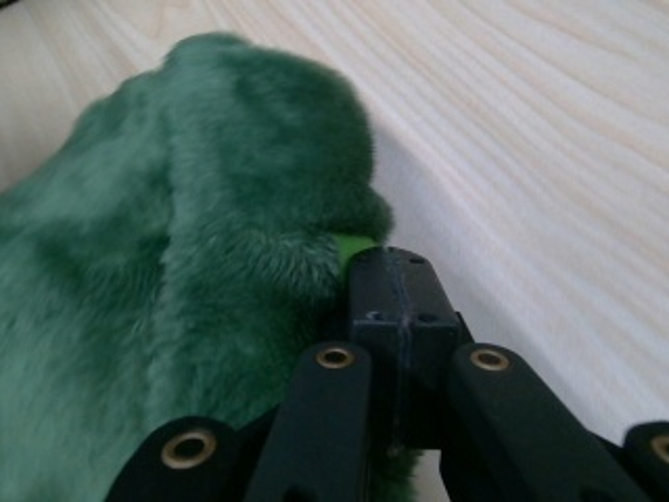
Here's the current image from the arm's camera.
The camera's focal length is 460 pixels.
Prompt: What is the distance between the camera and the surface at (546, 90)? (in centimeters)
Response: 16.9 cm

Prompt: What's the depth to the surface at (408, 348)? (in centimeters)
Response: 7.5 cm

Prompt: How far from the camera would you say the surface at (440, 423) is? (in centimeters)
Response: 7.5 cm

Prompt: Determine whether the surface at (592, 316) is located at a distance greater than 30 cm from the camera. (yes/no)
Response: no

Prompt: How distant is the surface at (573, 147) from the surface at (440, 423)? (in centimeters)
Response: 12.4 cm

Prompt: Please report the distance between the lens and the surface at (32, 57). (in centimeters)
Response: 23.4 cm

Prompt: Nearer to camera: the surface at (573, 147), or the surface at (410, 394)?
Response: the surface at (410, 394)

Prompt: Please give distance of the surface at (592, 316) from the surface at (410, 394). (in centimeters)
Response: 8.5 cm

